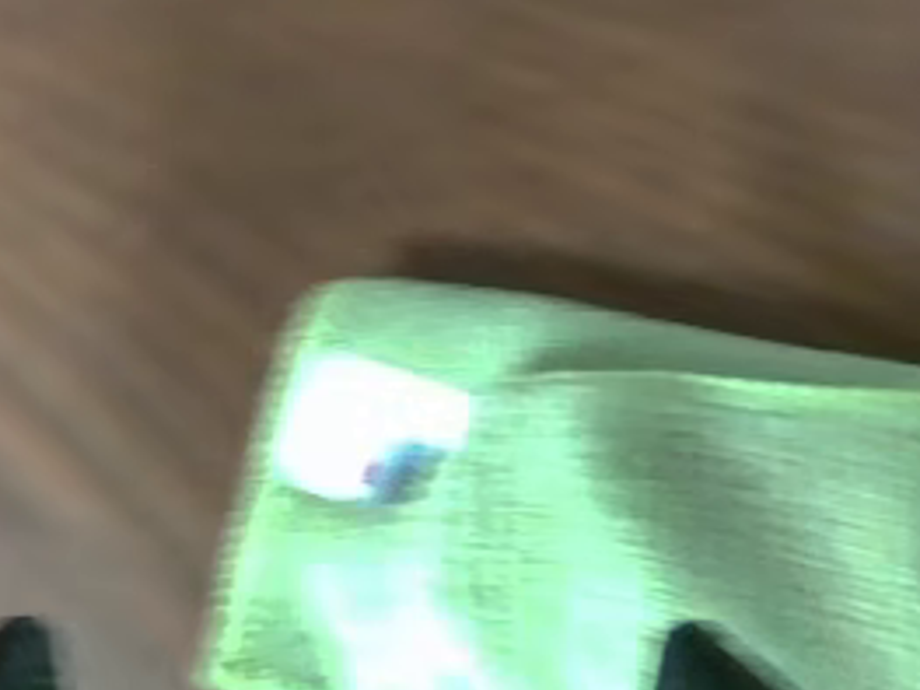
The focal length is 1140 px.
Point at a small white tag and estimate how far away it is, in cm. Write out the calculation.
Location: (376, 418)
Endpoints: (351, 498), (392, 368)
Span in the image = sqrt((392 - 351)^2 + (498 - 368)^2) = 136 px
True span: about 2.0 cm
Depth = focal length * true span / span in the image = 1140 * 2.0 / 136 = 16.8 cm
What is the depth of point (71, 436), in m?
0.232
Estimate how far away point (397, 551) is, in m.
0.160
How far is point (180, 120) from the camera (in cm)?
23.5
